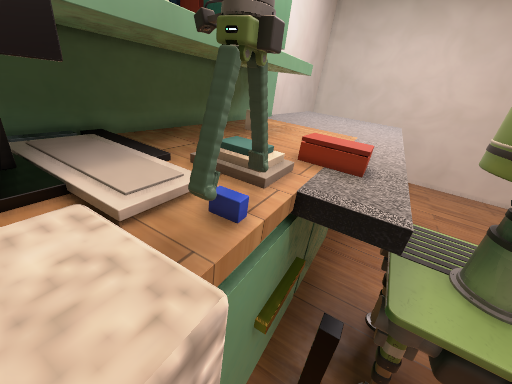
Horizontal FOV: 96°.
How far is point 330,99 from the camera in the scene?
3.34m

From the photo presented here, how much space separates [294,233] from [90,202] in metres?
0.46

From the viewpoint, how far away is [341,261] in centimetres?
150.0

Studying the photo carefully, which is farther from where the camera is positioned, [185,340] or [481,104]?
[481,104]

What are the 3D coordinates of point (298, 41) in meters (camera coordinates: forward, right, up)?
(2.363, 0.437, 1.548)

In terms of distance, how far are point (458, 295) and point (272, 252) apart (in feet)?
1.88

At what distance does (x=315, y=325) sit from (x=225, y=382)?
2.279 ft

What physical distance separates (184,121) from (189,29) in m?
0.52

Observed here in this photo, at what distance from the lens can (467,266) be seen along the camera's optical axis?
66.0cm

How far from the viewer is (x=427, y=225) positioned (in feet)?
6.92

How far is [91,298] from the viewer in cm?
2.9

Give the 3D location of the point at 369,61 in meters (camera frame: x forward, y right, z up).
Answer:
(2.970, 1.468, 1.687)

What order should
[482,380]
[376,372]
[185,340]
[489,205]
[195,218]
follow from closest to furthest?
[185,340]
[195,218]
[482,380]
[376,372]
[489,205]

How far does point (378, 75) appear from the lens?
2969 mm

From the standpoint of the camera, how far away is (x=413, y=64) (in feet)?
9.07

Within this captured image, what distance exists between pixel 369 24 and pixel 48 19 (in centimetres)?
363.2

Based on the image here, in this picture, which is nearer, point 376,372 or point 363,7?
point 376,372

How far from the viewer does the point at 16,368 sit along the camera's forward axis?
0.071ft

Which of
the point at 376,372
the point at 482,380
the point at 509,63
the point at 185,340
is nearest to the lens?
the point at 185,340

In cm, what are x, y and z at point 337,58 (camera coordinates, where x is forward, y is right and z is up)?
(313.7, 111.3, 182.3)

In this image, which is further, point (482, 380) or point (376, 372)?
point (376, 372)

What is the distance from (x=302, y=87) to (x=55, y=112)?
2.74 metres

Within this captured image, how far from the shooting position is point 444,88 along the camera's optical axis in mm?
2693
